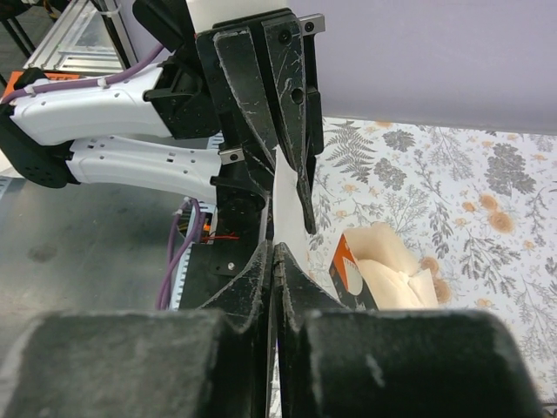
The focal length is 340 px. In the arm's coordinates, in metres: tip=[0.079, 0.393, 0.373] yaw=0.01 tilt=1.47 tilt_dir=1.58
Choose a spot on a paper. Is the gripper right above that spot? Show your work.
Paper: pixel (289, 224)
Going straight down, the gripper lands at: (268, 372)
Error right in the image ≈ 0.009 m
Error up in the image ≈ 0.027 m
Image right, in the arm's axes = (cos(yaw), sin(yaw)) = (cos(0.01), sin(0.01)) = (1.000, 0.010)
Image up, in the arm's axes = (-sin(yaw), cos(yaw)) = (-0.010, 1.000)
Move = error right * image right + error up * image up = 0.009 * (1.000, 0.010) + 0.027 * (-0.010, 1.000) = (0.009, 0.027) m
New position = tip + move = (0.079, 0.393) + (0.009, 0.027) = (0.088, 0.420) m
Distance to move = sqrt(0.009^2 + 0.027^2) = 0.028 m
Lined up (within 0.02 m)? 0.028 >= 0.02, so no
